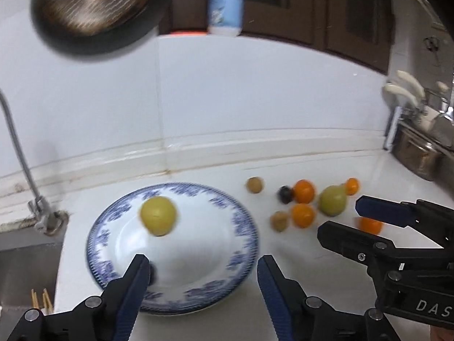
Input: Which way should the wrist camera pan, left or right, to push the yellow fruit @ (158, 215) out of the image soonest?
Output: Right.
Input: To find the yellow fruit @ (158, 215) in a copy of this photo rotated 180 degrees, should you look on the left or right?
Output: Right.
